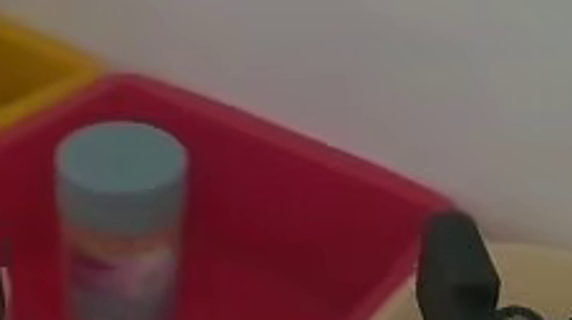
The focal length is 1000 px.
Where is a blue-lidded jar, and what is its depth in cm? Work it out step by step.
Position in the image: (119, 172)
Edge pixels: (64, 235), (180, 235)
Apparent span = 180 - 64 = 116 px
Actual span: about 4.3 cm
Distance = focal length * actual span / apparent span = 1000 * 4.3 / 116 = 37.1 cm
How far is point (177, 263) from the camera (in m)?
0.387
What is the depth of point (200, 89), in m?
0.453
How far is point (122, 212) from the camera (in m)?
0.357
